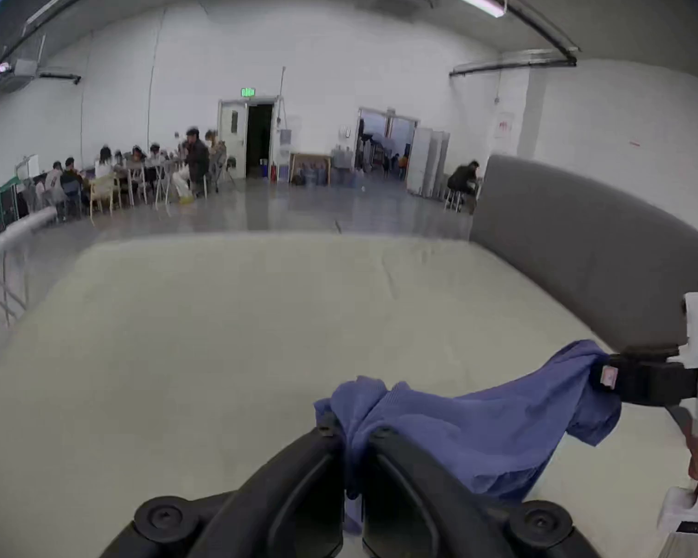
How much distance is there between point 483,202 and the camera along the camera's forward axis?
4.066ft

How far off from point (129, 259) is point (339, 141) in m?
6.72

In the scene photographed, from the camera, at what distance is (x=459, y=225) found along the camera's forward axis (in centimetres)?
443.9

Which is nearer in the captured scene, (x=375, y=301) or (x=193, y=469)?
(x=193, y=469)

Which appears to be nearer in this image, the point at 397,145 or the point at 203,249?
the point at 203,249

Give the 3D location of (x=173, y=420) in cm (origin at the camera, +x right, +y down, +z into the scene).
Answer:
(-27.8, 21.4, 31.0)

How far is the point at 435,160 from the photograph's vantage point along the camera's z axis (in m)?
6.09

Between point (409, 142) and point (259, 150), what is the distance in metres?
4.39

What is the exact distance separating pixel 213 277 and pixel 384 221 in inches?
135.26

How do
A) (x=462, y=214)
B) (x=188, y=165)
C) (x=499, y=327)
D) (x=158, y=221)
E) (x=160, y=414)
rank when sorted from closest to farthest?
1. (x=160, y=414)
2. (x=499, y=327)
3. (x=158, y=221)
4. (x=188, y=165)
5. (x=462, y=214)

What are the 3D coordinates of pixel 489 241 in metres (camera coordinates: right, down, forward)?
(0.721, -0.203, 1.218)

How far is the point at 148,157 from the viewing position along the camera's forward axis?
12.101 feet

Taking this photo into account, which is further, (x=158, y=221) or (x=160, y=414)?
(x=158, y=221)

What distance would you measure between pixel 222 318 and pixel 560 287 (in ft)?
3.78

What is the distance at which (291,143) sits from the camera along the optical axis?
6179 mm

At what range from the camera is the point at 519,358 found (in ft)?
1.72

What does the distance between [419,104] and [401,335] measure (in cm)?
794.5

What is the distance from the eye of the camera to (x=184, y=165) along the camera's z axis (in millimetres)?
4109

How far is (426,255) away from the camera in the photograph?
104.7 cm

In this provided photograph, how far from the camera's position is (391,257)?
0.97 meters

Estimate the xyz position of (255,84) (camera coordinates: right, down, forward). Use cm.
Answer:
(-234.5, -494.2, 520.8)

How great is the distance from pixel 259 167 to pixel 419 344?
289.28 inches

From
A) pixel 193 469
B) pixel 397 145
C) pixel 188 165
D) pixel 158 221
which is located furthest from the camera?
pixel 397 145
